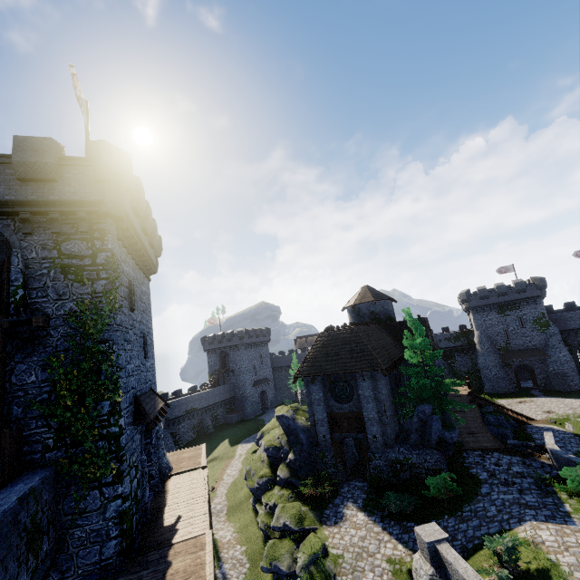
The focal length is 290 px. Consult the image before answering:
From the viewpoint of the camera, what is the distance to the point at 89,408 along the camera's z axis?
11.2 m

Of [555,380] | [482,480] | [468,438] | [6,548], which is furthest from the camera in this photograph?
[555,380]

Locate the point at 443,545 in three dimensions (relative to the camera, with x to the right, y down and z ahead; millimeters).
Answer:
(6054, 10055, 11430)

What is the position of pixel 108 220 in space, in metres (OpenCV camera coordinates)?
(-8.24, -3.14, 13.15)

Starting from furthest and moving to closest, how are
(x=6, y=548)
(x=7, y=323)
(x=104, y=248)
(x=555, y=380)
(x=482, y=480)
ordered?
1. (x=555, y=380)
2. (x=482, y=480)
3. (x=104, y=248)
4. (x=7, y=323)
5. (x=6, y=548)

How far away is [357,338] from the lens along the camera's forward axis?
22.3m

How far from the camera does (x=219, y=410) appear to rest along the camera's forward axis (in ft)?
179

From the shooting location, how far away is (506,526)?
12297 mm

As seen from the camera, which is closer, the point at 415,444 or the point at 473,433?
the point at 415,444

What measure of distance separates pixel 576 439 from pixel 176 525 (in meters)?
28.7

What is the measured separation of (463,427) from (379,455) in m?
8.30

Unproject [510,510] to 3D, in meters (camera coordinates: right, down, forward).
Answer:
(9.96, 9.96, 13.09)

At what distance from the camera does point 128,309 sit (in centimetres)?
1457

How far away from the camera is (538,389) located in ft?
147

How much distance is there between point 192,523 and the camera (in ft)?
42.3

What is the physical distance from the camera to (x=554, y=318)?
154 ft

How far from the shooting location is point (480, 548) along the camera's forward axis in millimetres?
12117

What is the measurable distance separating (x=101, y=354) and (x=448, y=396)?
34.0m

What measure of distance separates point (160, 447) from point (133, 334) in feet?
29.4

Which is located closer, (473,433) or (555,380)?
(473,433)

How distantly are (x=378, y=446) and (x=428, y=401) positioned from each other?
4.89m

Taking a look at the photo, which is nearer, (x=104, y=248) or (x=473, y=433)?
(x=104, y=248)

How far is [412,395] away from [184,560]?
52.8 ft
